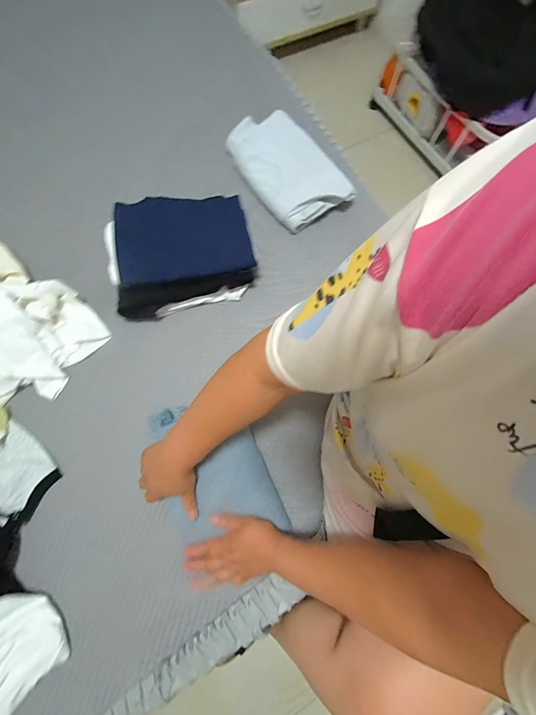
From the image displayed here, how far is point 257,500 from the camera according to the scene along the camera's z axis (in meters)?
0.467

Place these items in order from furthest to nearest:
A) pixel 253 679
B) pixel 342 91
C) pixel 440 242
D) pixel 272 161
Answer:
pixel 342 91 → pixel 253 679 → pixel 272 161 → pixel 440 242

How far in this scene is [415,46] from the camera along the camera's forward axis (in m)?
1.075

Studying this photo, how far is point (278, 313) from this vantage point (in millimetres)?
584

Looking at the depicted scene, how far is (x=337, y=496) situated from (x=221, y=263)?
0.458m

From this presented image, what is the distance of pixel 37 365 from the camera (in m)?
0.519

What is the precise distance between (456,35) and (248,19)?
0.864 metres

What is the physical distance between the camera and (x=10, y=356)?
502 millimetres

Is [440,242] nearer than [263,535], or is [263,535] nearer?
[440,242]

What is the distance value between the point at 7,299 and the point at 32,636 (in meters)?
0.542

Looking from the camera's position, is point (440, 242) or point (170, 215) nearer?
point (440, 242)

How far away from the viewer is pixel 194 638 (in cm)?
43.5

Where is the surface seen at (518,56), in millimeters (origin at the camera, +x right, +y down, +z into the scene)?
(908, -1093, 1038)

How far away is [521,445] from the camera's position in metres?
0.153

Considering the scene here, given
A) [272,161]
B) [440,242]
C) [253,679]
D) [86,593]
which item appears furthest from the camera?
[253,679]

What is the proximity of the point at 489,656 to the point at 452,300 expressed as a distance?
0.997ft

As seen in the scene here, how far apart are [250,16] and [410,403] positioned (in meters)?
1.853

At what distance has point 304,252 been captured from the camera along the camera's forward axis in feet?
2.072

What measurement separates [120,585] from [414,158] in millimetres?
1727

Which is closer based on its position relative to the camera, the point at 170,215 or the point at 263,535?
the point at 263,535

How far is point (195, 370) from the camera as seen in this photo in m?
0.704

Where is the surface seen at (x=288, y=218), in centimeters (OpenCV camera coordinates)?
(4.5, -30.4, 62.7)

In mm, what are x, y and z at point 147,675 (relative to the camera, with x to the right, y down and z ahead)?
(-183, 484, 436)
